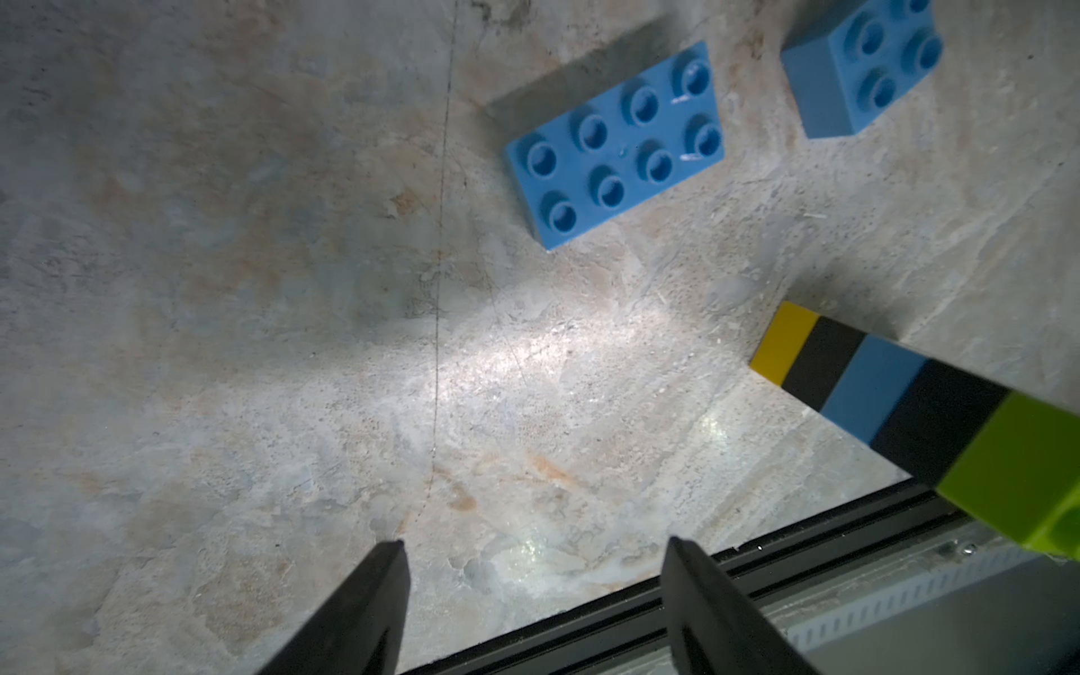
**The square blue brick at column 859, row 69 is not as close as the long brick at column 612, row 147 to which side edge of the photo, left or right?**
Left

**Suppose the image were accidentally flipped top-to-bottom. On which side of centre would the square blue brick at column 859, row 69 then be, right or left?**
Right

